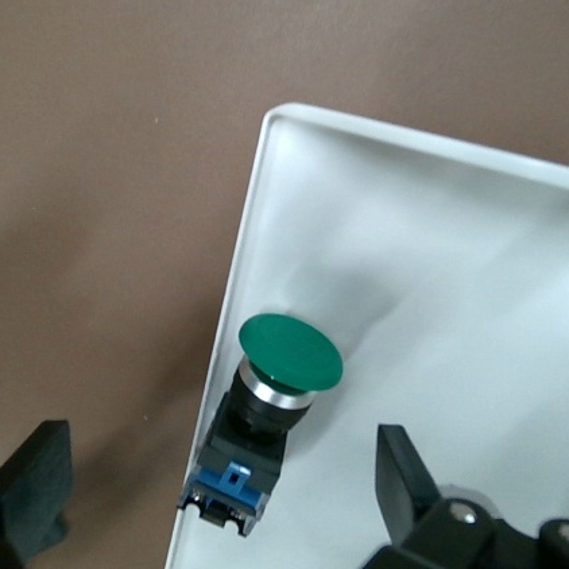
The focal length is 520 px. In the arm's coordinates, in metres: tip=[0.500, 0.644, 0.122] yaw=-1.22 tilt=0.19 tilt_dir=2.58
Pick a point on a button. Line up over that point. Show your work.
Button: at (266, 428)
Spot straight below the gripper: (242, 396)
Error right in the picture: about 0.008 m
Error up in the picture: about -0.014 m
Picture right, in the arm's axes = (cos(yaw), sin(yaw)) = (cos(-1.22), sin(-1.22)) = (0.344, -0.939)
Picture up, in the arm's axes = (-sin(yaw), cos(yaw)) = (0.939, 0.344)
Move = error right * picture right + error up * picture up = 0.008 * (0.344, -0.939) + (-0.014) * (0.939, 0.344) = (-0.010, -0.012) m
Goal = tip + move = (0.500, 0.644) + (-0.010, -0.012) = (0.490, 0.632) m
Length of the move = sqrt((-0.010)^2 + (-0.012)^2) = 0.016 m
Lined up before moving (within 0.02 m)? 0.016 < 0.02, so yes
